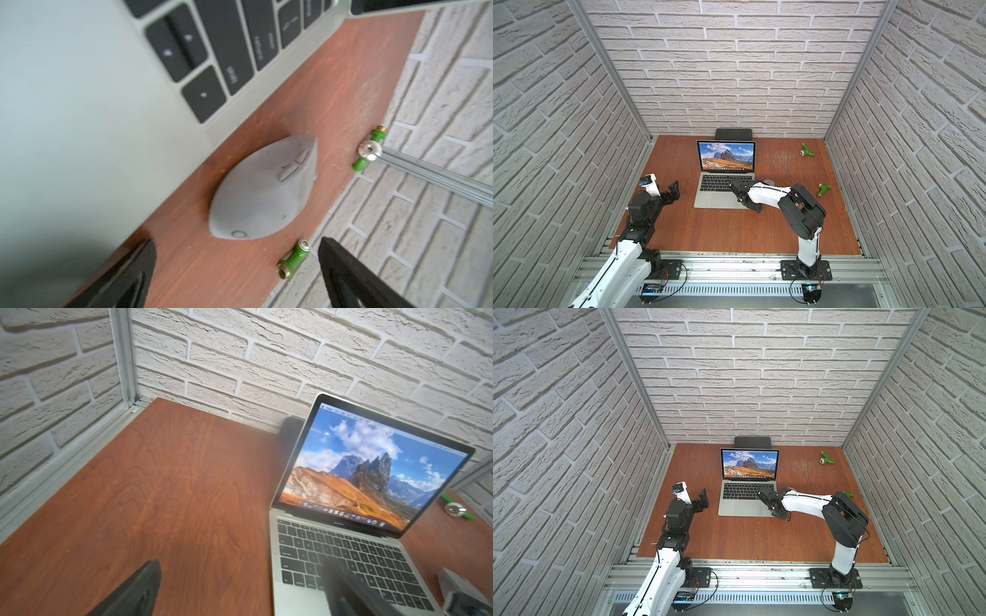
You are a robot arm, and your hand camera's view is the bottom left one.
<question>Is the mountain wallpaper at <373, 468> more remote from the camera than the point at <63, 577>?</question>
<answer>Yes.</answer>
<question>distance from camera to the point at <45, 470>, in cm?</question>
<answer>Roughly 30.2 cm.</answer>
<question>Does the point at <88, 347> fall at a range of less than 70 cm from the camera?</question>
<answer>Yes.</answer>
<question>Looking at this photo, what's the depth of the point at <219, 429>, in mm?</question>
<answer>Roughly 493 mm.</answer>
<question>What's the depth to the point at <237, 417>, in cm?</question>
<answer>Roughly 55.9 cm.</answer>
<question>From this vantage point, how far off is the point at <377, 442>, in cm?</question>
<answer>Roughly 28.8 cm.</answer>
